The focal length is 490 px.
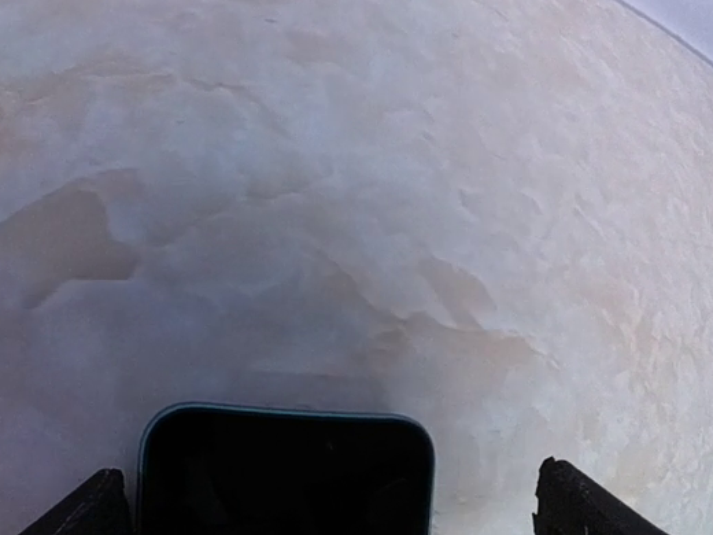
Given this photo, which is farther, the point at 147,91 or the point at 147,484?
the point at 147,91

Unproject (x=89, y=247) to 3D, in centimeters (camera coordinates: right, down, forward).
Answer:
(-6.5, -0.5, 10.6)

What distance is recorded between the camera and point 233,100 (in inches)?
5.20

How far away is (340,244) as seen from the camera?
0.133 metres

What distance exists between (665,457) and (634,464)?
0.082ft

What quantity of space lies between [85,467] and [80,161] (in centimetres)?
7.7

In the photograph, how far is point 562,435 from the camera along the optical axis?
14.7cm

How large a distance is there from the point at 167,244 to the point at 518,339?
0.109 metres

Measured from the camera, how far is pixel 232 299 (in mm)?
117

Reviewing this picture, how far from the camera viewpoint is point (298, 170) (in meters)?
0.134

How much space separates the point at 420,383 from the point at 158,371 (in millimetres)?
69

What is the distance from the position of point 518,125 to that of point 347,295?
0.102 meters

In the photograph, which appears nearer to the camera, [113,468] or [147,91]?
[113,468]

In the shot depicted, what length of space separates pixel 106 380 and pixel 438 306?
9.2cm

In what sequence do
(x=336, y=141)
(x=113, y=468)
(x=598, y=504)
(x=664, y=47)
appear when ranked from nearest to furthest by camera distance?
(x=598, y=504) < (x=113, y=468) < (x=336, y=141) < (x=664, y=47)

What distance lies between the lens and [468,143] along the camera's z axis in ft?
0.533

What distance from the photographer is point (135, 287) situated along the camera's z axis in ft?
0.356

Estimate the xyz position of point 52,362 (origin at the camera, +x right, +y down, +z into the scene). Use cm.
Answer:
(-7.0, 2.3, 9.6)

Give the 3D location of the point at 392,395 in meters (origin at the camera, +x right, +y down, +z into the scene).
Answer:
(0.010, 0.034, 0.127)

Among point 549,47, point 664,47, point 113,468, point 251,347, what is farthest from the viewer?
point 664,47

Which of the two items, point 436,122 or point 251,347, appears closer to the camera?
point 251,347

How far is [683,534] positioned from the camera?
0.533ft

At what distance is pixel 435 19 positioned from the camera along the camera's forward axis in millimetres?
176
